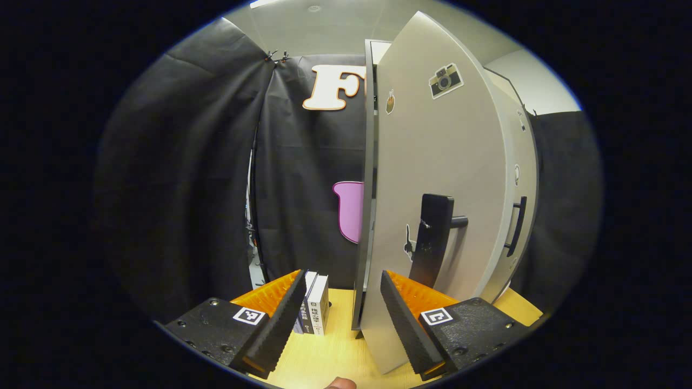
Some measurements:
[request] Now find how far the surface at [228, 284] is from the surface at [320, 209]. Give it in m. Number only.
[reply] 0.535
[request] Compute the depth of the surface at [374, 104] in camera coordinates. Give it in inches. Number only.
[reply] 11.9
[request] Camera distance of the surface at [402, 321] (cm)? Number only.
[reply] 6.9
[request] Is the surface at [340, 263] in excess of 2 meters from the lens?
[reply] nope
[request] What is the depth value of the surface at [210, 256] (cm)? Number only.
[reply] 43.7
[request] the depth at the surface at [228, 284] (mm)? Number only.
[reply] 486
